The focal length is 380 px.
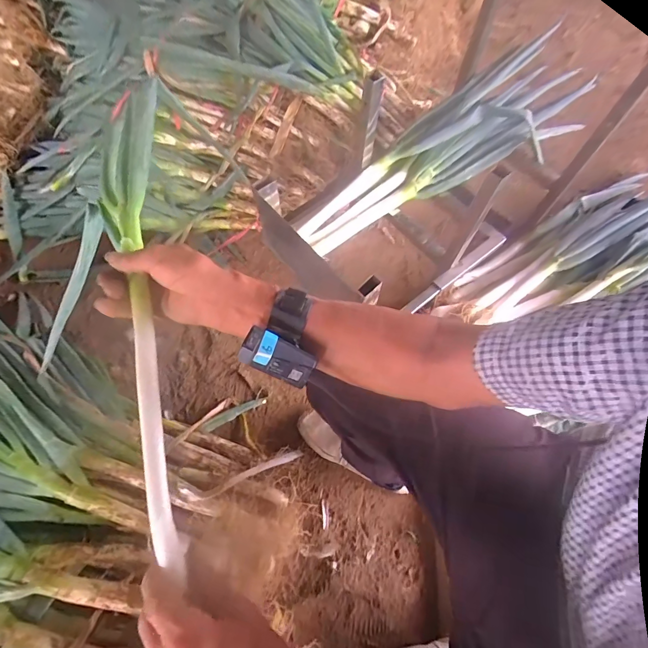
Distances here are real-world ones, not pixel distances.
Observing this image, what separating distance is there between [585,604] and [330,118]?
3.487 ft

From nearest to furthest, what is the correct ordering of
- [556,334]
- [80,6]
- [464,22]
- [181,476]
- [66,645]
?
1. [556,334]
2. [66,645]
3. [181,476]
4. [80,6]
5. [464,22]

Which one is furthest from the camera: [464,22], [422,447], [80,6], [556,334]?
[464,22]

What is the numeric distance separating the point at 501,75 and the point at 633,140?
527 mm

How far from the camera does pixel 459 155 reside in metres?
0.835

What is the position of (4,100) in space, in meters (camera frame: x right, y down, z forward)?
(-0.914, -0.639, 1.087)

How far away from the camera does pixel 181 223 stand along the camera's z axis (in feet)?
3.219

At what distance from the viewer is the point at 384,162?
798 millimetres

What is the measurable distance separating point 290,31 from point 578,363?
1064 millimetres

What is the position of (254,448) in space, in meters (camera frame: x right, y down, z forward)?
(-0.144, 0.260, 0.791)

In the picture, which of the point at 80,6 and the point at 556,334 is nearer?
the point at 556,334

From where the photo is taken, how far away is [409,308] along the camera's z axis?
78.9cm

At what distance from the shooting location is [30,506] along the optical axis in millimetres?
599

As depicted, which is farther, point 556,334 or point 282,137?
point 282,137

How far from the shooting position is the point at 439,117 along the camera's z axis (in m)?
0.876

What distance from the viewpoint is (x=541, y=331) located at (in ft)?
0.949

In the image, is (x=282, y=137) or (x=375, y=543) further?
(x=282, y=137)

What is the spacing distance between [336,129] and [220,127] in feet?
1.007

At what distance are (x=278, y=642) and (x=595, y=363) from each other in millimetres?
297

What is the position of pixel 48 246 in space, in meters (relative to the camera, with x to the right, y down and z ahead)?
(-0.709, -0.200, 0.976)

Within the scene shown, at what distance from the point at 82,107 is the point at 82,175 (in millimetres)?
239

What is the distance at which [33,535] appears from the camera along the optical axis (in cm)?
60.9

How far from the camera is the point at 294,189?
987 mm
